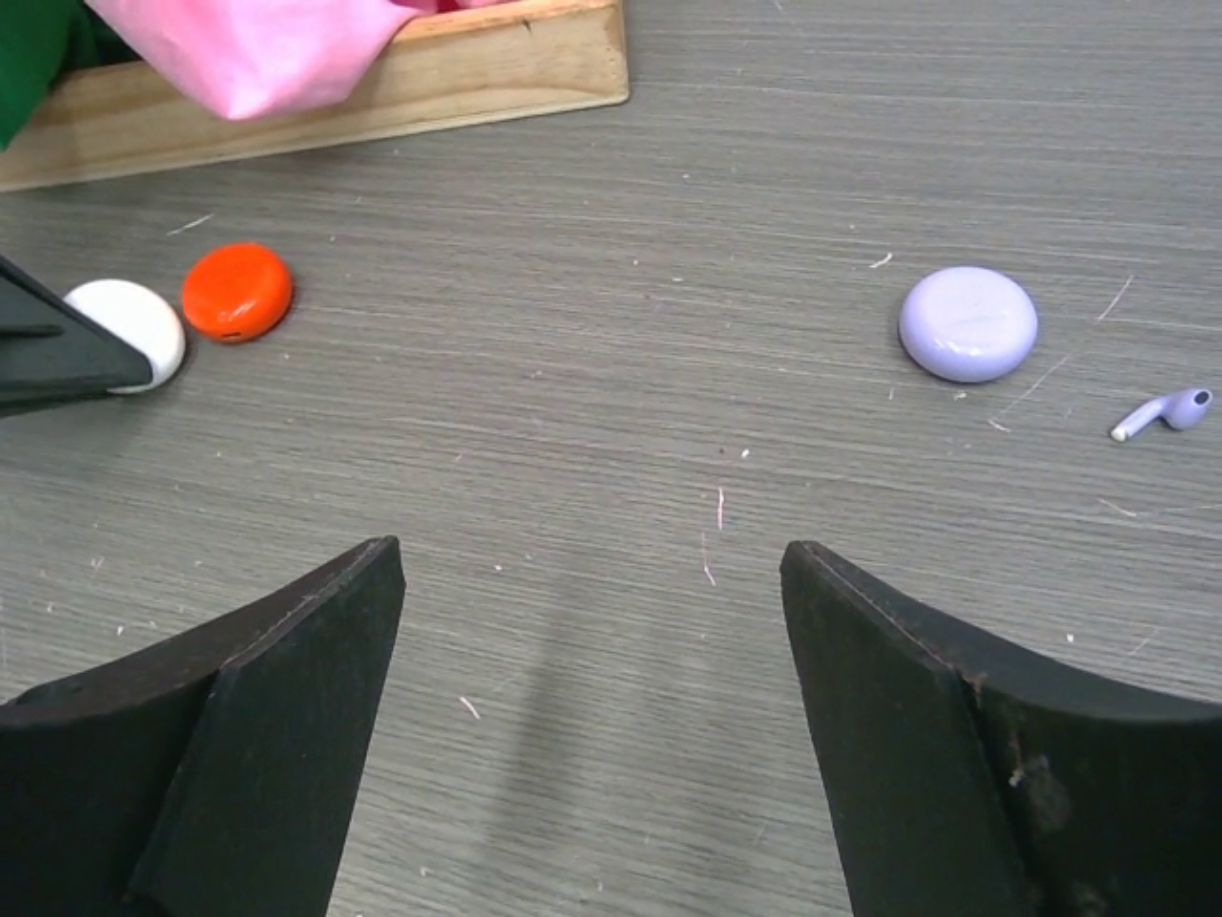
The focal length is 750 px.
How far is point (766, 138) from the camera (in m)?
0.364
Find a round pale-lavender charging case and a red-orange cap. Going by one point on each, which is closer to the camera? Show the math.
Round pale-lavender charging case: at (969, 323), depth ~ 27.9 cm
Red-orange cap: at (239, 287), depth ~ 33.2 cm
Depths: 27.9 < 33.2
Closer: round pale-lavender charging case
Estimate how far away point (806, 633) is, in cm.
13.3
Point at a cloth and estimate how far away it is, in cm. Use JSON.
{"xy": [252, 58], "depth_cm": 32.3}
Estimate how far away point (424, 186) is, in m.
0.377
